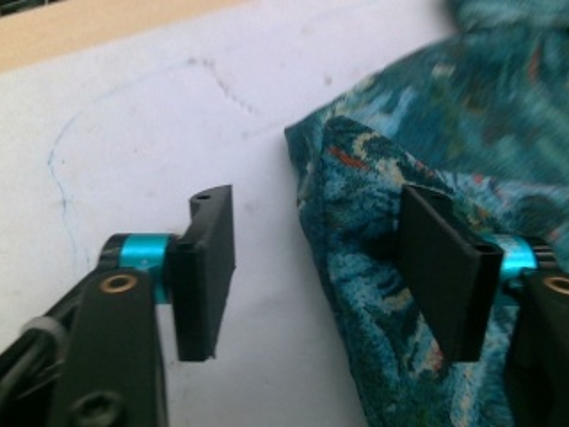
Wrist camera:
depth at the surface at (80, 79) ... 6.4 in
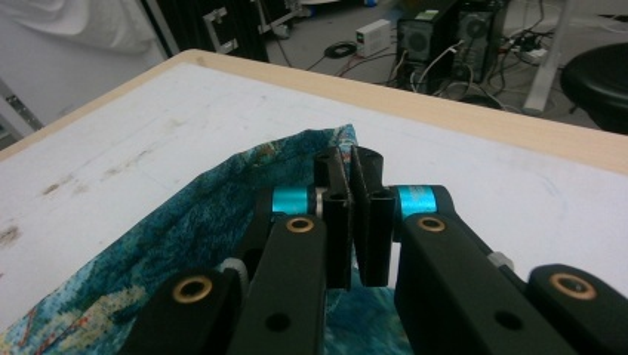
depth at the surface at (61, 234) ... 12.3 in
